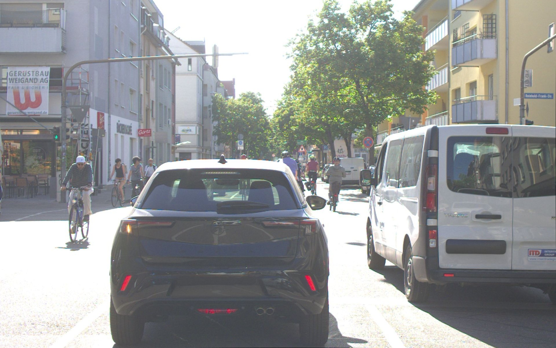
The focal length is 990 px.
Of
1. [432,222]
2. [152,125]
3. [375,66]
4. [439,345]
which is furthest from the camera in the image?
[152,125]

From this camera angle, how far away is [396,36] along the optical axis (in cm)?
5126

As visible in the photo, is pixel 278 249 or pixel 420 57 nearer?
pixel 278 249

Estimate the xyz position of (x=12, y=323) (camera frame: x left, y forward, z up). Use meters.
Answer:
(2.49, 9.38, -1.43)

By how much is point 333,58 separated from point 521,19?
436 inches

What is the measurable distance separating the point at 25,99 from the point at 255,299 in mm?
36692

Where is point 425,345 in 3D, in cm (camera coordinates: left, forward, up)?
(-126, 836, -146)

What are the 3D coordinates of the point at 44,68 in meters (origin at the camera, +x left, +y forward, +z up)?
(9.90, 42.36, 4.34)

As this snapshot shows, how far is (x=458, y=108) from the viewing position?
5740 centimetres

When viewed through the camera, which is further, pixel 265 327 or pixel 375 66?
pixel 375 66

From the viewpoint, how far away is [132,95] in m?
55.2

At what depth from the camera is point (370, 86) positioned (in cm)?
5305

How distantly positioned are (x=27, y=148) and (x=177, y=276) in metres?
42.2

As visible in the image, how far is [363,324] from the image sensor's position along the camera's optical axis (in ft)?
30.6

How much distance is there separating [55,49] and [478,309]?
3560 centimetres

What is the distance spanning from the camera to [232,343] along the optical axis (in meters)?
8.11

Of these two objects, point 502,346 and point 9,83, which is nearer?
point 502,346

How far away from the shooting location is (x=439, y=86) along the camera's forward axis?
209ft

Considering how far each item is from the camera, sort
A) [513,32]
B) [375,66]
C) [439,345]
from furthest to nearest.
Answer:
[375,66] → [513,32] → [439,345]

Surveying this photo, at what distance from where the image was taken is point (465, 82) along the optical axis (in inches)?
2177

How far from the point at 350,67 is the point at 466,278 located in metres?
42.1

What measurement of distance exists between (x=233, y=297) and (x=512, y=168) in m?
5.63

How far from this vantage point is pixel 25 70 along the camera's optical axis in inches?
1667
